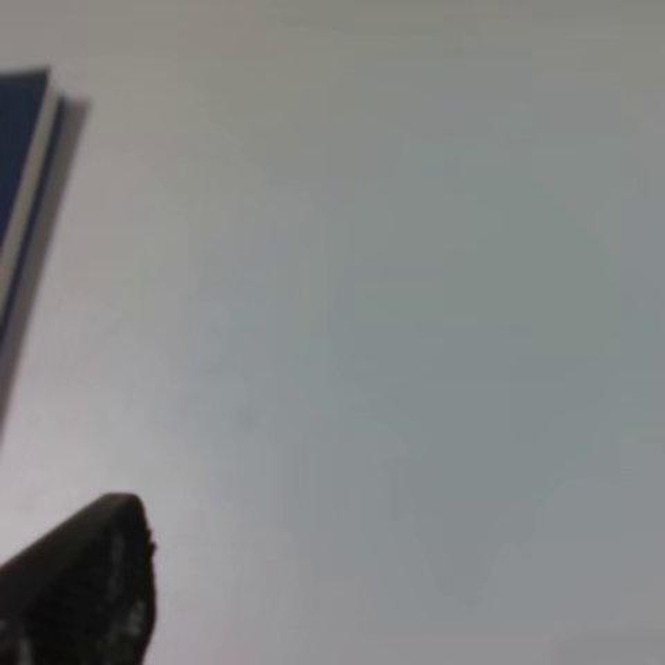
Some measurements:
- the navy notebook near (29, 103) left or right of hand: Left.
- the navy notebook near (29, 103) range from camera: 43 cm.
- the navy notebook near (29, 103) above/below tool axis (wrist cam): Up 2 cm.
